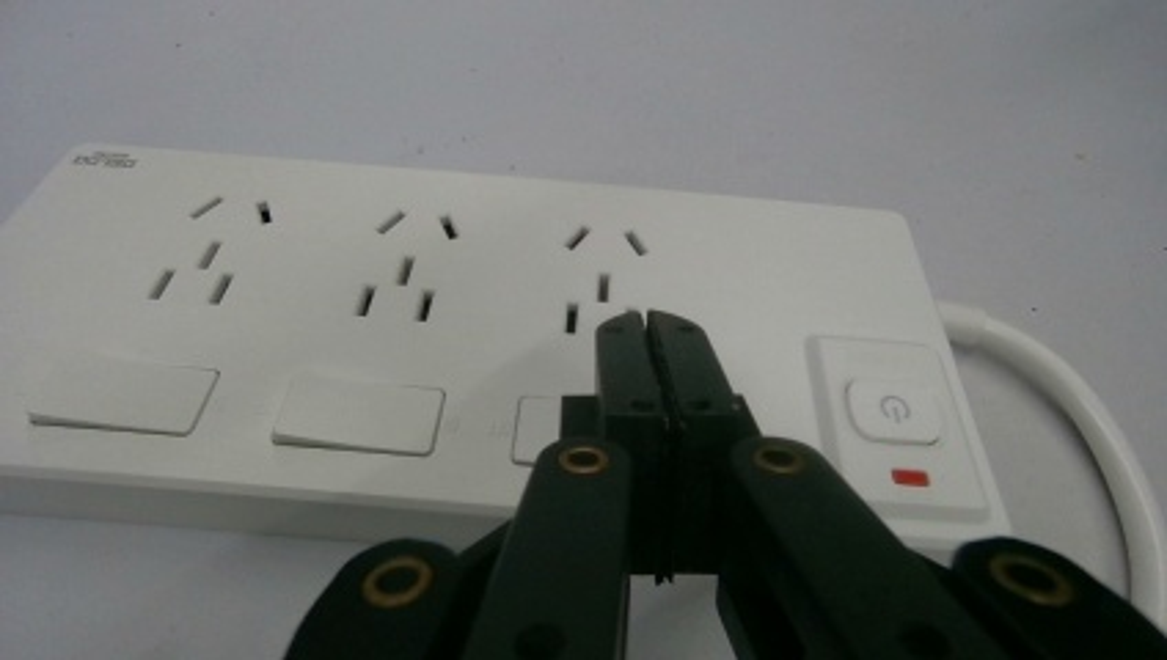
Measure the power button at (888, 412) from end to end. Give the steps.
Real size: about 1.7 cm
Opposite edges: (851, 412), (937, 412)
Apparent size = 937 - 851 = 86 px
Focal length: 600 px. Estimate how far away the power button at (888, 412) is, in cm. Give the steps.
Distance = focal length * real size / apparent size = 600 * 1.7 / 86 = 11.9 cm
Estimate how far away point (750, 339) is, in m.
0.126
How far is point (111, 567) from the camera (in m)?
0.117
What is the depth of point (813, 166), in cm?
19.7
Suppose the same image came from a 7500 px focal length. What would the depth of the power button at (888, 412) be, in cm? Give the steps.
Distance = focal length * real size / apparent size = 7500 * 1.7 / 86 = 148.3 cm
